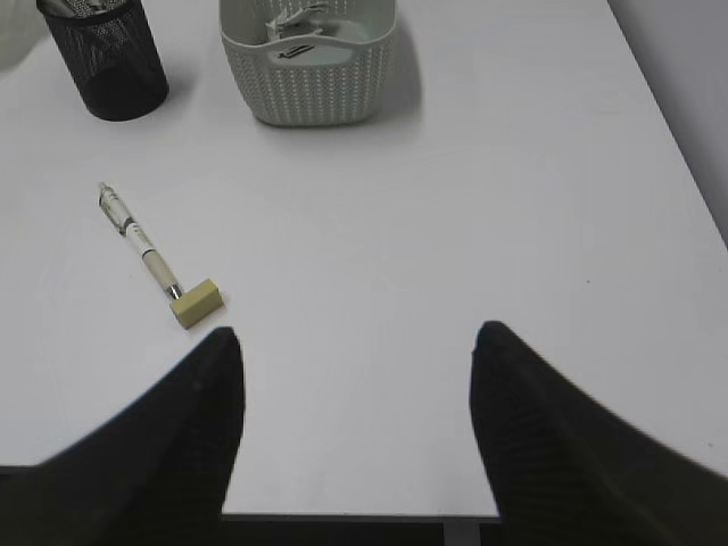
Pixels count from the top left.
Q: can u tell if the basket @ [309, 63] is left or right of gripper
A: Left.
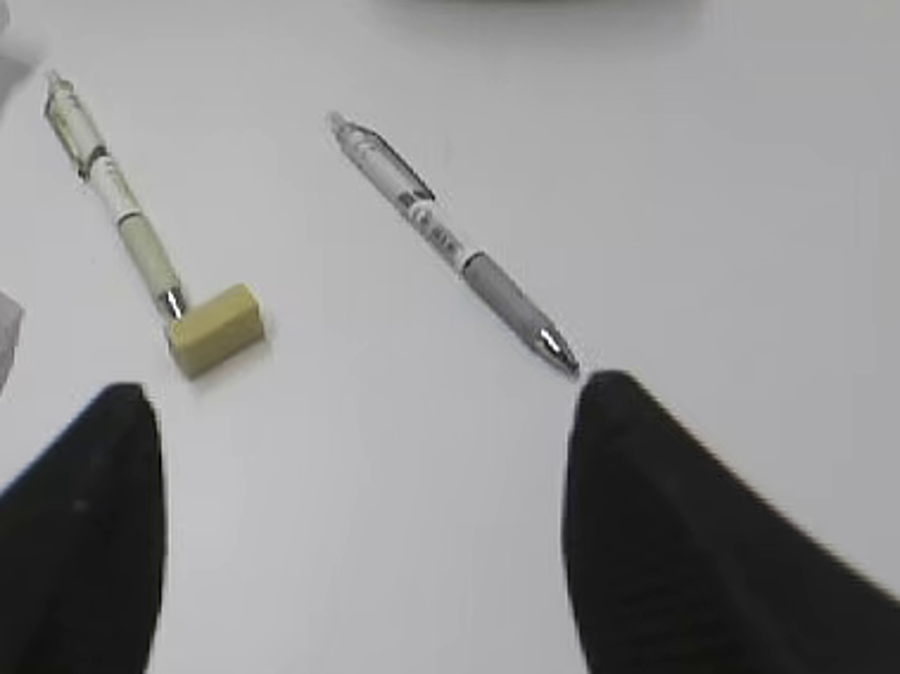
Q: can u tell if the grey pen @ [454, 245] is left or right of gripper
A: Right.
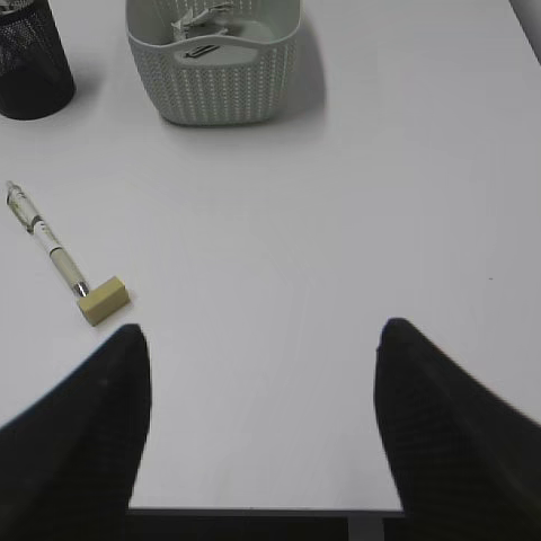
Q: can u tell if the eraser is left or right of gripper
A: Left.
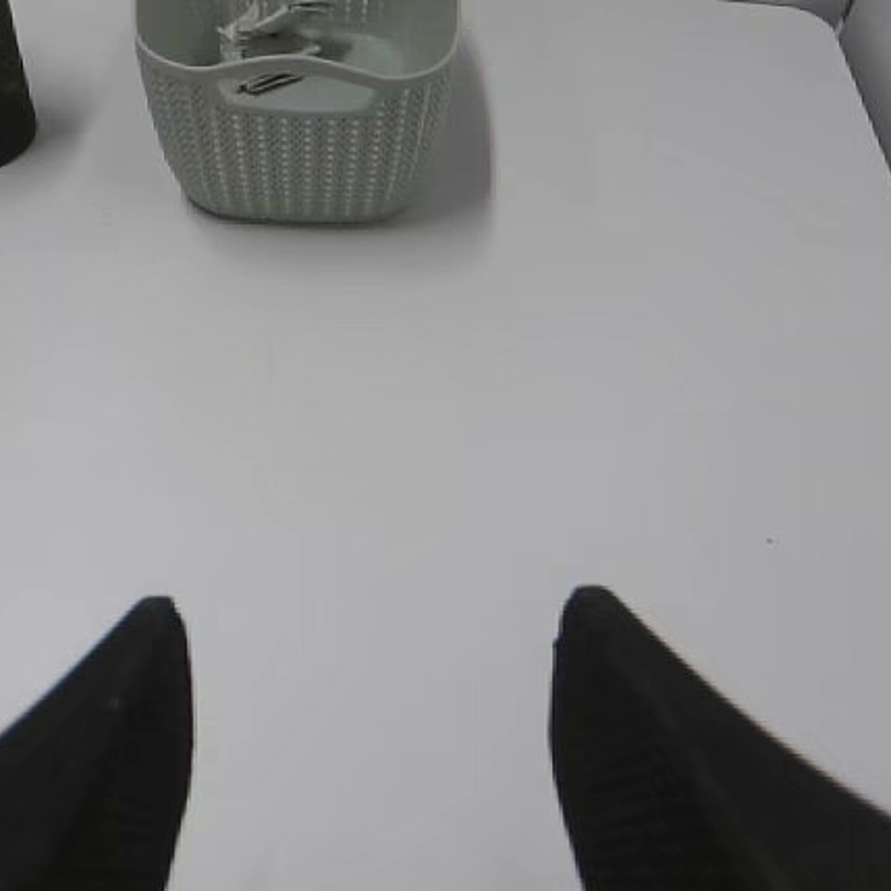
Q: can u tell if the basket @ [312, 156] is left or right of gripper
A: Left.
